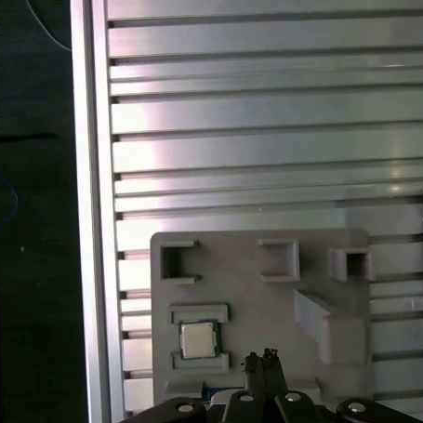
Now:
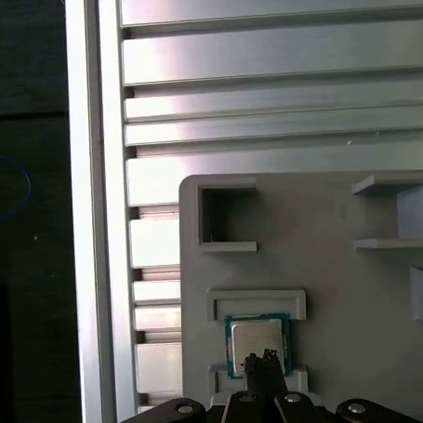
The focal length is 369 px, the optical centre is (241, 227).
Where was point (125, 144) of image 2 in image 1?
[115, 211]
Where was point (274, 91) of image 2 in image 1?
[211, 177]
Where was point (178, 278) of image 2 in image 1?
[149, 297]
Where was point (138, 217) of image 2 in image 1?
[123, 258]
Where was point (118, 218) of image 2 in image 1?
[110, 258]
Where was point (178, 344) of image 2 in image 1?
[150, 339]
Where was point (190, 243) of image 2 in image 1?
[155, 278]
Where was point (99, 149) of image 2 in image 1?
[97, 213]
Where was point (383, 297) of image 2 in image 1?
[277, 309]
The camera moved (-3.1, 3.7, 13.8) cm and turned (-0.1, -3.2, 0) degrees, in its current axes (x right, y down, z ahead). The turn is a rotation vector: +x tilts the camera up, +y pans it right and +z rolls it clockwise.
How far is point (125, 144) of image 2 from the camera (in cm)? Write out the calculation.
In image 1: (115, 211)
Lens distortion: small
With the camera's turn undone = (115, 211) rotated by (0.1, 3.2, 0) degrees = (138, 211)
Parallax in y = 211 - 144 = 67 px
Pixels from centre = 211 - 227 = -16 px
Depth = (focal length * move down - pixels from centre * move ahead) / parallax = (369 * 3.7 - (-16) * 13.8) / 67 = (1365.3 - (-220.8)) / 67 = 1586.1 / 67 = 23.7 cm
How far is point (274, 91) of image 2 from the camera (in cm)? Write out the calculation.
In image 1: (211, 177)
Lens distortion: small
With the camera's turn undone = (211, 177) rotated by (0.1, 3.2, 0) degrees = (232, 176)
Parallax in y = 176 - 91 = 85 px
Pixels from centre = 176 - 227 = -51 px
Depth = (focal length * move down - pixels from centre * move ahead) / parallax = (369 * 3.7 - (-51) * 13.8) / 85 = (1365.3 - (-703.8)) / 85 = 2069.1 / 85 = 24.3 cm
